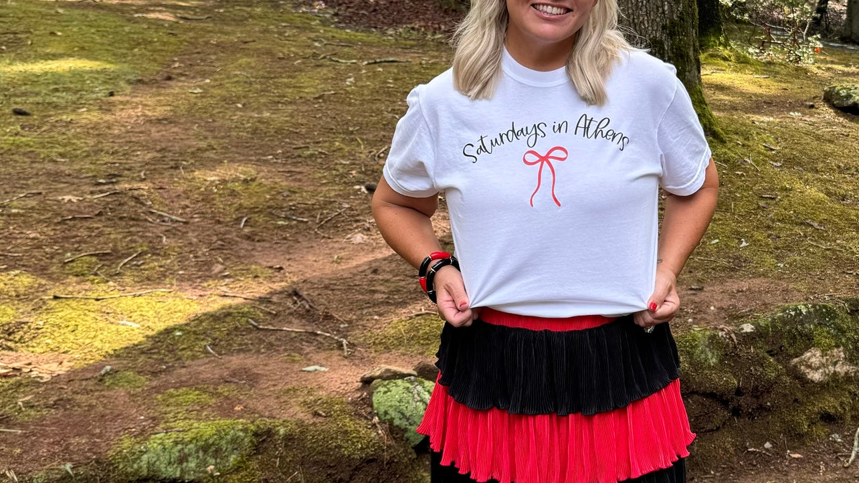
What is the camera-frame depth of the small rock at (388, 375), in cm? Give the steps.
Edge pixels: (359, 379), (415, 371)
True size parallel to the image plane: about 22.2 cm
Size in the image = sqrt((415 - 359)^2 + (379 - 371)^2) = 57 px
Focal length: about 840 px
Depth = focal length * true size / size in the image = 840 * 22.2 / 57 = 327.2 cm
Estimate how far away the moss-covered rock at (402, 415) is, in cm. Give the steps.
Edge pixels: (413, 376), (413, 446)
True size parallel to the image plane: about 26.5 cm
Size in the image = 446 - 376 = 70 px
Depth = focal length * true size / size in the image = 840 * 26.5 / 70 = 318.0 cm
